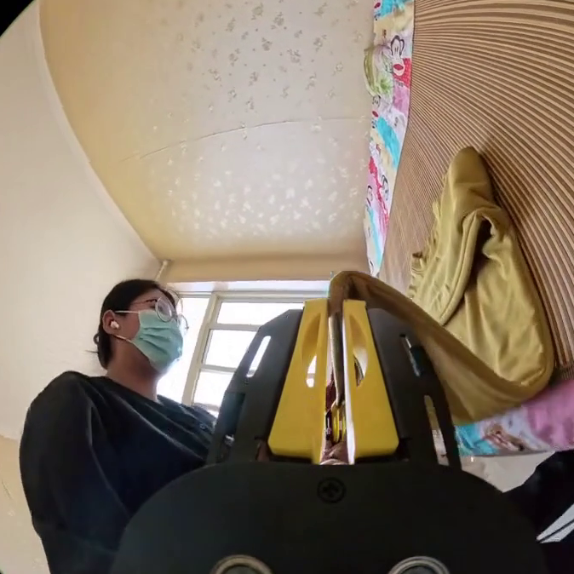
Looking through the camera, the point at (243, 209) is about 7.0 ft away.
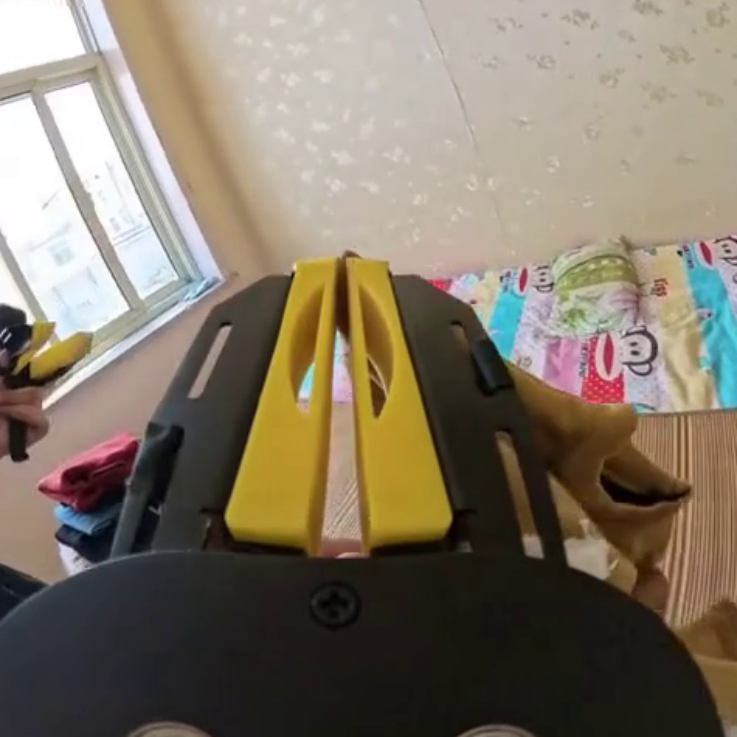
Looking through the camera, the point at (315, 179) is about 6.3 ft away.
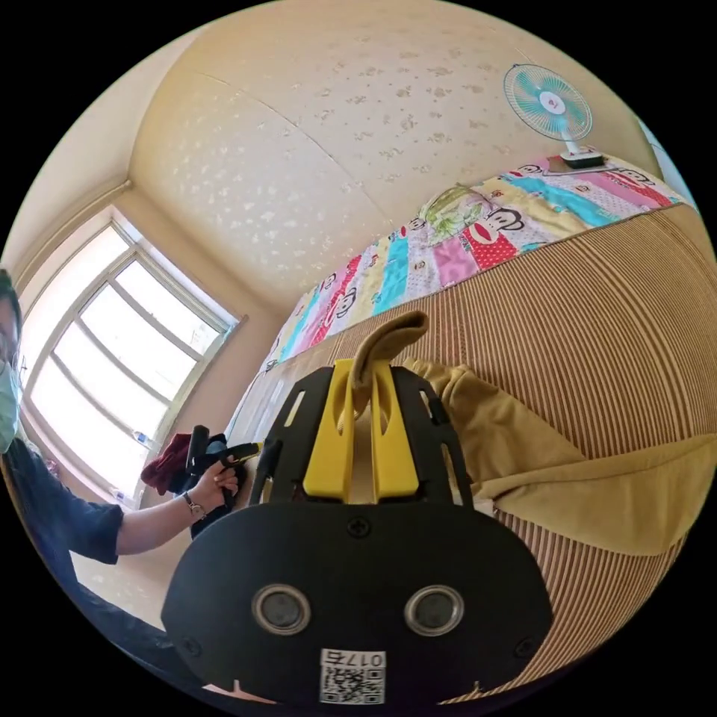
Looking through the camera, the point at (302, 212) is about 3.7 ft away.
